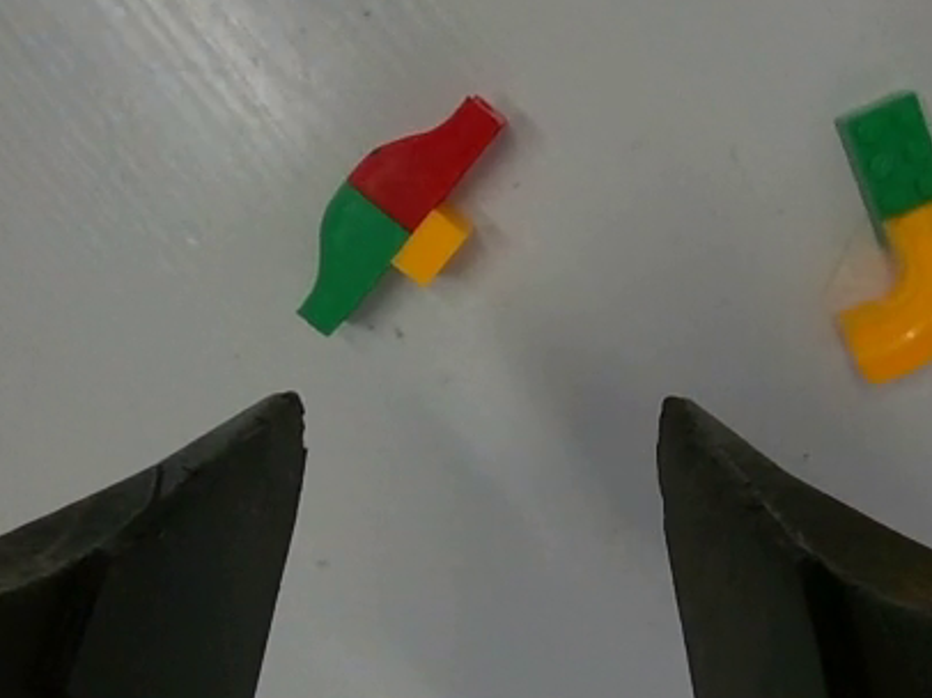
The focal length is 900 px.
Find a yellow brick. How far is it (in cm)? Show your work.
Position in the image: (441, 230)
Edges: (407, 276), (458, 212)
Size in pixels = sqrt((458 - 407)^2 + (276 - 212)^2) = 82 px
Real size: about 1.9 cm
Depth = focal length * real size / size in pixels = 900 * 1.9 / 82 = 20.9 cm
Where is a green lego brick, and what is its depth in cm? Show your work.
Position in the image: (361, 239)
Edges: (299, 309), (379, 209)
Size in pixels = sqrt((379 - 299)^2 + (309 - 209)^2) = 128 px
Real size: about 3.0 cm
Depth = focal length * real size / size in pixels = 900 * 3.0 / 128 = 21.1 cm
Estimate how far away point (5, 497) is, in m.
0.242
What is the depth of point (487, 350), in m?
0.221
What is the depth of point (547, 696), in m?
0.246
